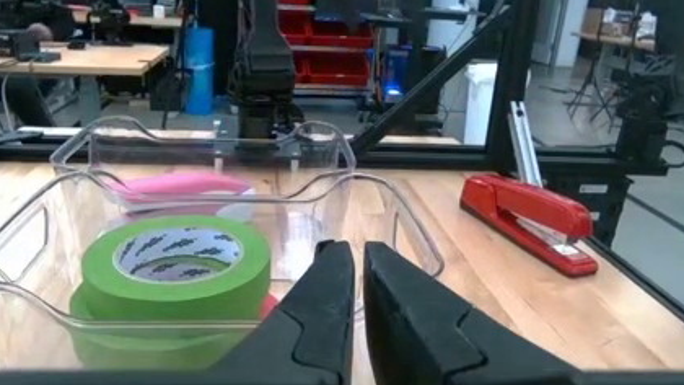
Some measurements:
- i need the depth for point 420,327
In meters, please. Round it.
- Roughly 0.07 meters
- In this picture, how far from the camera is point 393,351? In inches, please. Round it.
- Roughly 3 inches
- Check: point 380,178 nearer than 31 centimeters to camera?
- No
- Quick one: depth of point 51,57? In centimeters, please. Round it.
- Roughly 199 centimeters
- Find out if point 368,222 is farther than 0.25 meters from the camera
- Yes
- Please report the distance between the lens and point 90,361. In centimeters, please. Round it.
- Roughly 27 centimeters
